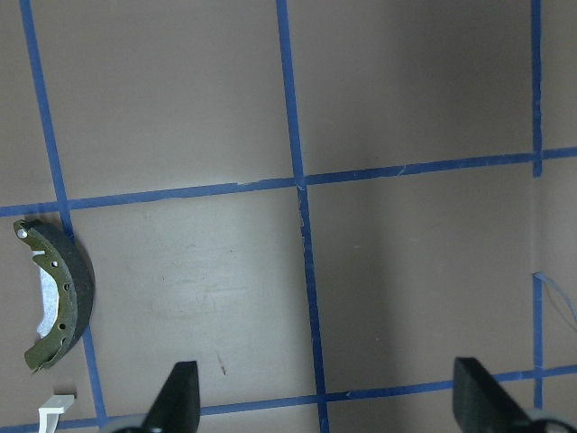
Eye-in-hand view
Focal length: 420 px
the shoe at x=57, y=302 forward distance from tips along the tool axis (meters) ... 0.258
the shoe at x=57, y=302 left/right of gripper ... left
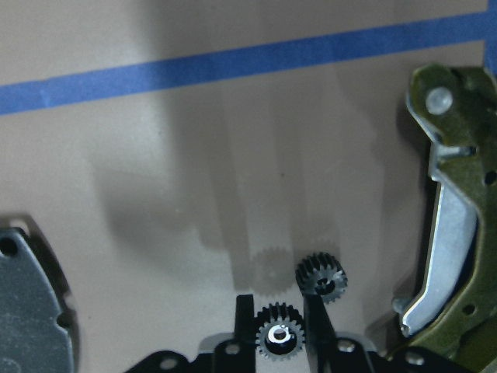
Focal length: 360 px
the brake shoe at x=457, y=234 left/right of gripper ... right
